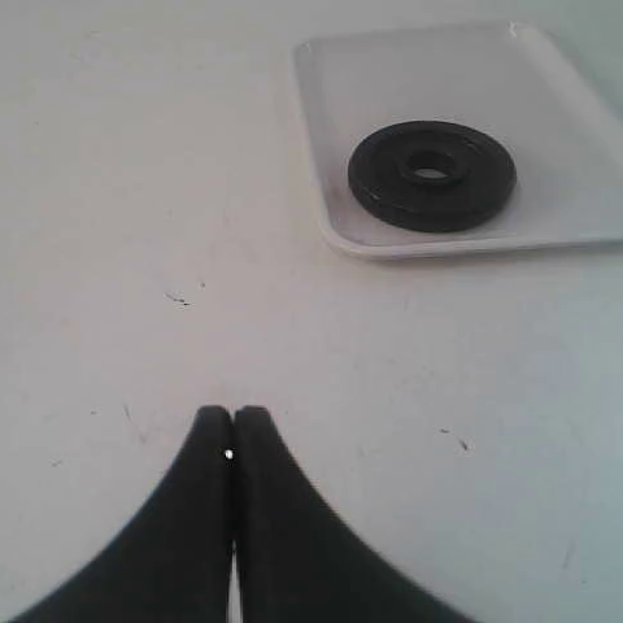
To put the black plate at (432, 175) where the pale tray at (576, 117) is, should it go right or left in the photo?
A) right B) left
A

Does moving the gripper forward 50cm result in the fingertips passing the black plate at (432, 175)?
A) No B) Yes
B

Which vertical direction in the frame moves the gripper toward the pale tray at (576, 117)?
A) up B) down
A

